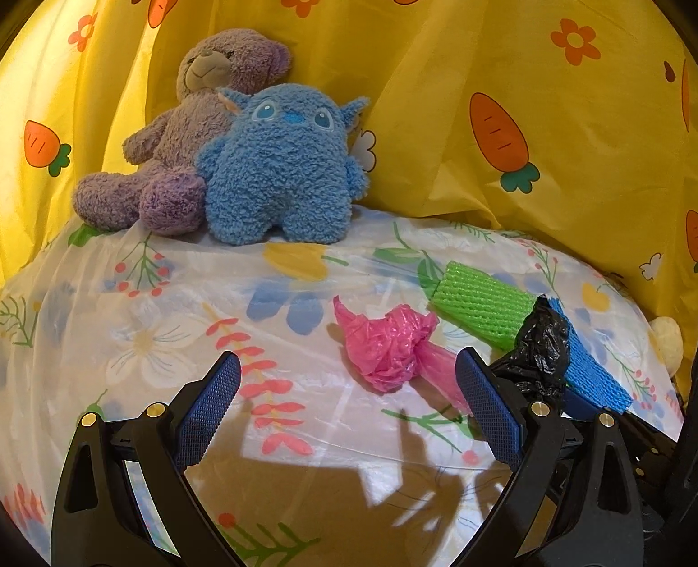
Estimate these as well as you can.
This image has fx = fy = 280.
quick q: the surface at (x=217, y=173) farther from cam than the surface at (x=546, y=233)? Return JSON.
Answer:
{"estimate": false}
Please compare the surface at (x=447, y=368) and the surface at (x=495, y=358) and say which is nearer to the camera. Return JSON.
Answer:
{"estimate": "surface at (x=447, y=368)"}
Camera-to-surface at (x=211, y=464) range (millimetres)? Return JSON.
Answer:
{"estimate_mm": 118}
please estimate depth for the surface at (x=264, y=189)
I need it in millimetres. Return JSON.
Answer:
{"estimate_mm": 257}
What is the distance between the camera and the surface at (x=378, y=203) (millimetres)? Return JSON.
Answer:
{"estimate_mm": 357}
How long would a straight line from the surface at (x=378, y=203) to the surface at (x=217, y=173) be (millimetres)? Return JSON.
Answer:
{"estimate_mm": 209}
